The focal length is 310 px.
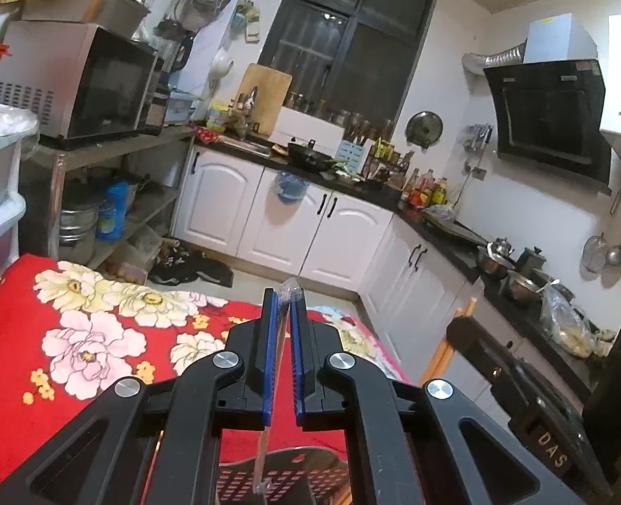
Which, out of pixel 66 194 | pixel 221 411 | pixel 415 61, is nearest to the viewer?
pixel 221 411

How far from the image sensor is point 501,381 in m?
0.132

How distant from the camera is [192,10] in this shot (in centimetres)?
136.0

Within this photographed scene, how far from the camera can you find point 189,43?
0.956 meters

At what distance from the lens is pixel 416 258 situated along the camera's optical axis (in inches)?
60.71

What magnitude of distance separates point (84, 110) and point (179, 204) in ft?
4.034

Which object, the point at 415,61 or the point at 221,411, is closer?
the point at 221,411

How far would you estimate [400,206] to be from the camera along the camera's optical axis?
191.0 centimetres

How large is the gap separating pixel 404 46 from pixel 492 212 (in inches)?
57.83

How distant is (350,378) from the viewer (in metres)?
0.076

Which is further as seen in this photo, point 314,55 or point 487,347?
point 314,55

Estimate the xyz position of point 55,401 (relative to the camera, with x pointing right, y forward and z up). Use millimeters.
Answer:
(-321, 274, -207)

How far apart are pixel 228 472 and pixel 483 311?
103.1 centimetres

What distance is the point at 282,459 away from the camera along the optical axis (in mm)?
240

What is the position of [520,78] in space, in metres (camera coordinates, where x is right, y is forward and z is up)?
(1.144, 1.192, 0.869)

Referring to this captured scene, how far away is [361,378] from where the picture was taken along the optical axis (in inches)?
2.98

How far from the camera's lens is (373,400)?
0.224 feet

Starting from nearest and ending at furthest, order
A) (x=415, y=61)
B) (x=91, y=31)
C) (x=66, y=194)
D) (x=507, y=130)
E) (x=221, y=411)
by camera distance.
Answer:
1. (x=221, y=411)
2. (x=91, y=31)
3. (x=66, y=194)
4. (x=507, y=130)
5. (x=415, y=61)

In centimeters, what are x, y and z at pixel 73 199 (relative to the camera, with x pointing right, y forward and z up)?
(-61.3, 64.0, 12.7)

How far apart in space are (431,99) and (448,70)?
0.316 m

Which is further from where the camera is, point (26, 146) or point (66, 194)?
point (66, 194)

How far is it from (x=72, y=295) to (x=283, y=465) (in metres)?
0.433

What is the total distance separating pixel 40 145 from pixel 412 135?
2332 millimetres
